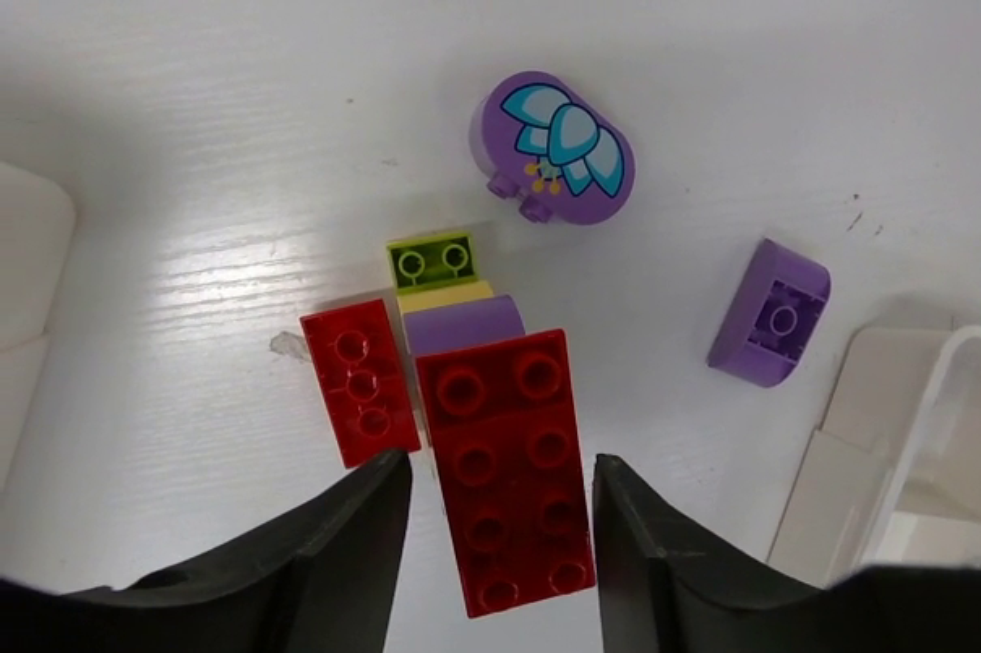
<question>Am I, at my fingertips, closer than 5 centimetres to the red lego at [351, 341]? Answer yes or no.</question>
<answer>No.</answer>
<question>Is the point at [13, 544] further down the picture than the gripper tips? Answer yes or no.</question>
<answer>Yes.</answer>
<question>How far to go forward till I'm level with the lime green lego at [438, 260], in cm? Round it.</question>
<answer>11</answer>
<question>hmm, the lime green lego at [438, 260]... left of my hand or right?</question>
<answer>left</answer>
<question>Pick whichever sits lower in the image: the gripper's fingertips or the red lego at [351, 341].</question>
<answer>The gripper's fingertips.</answer>
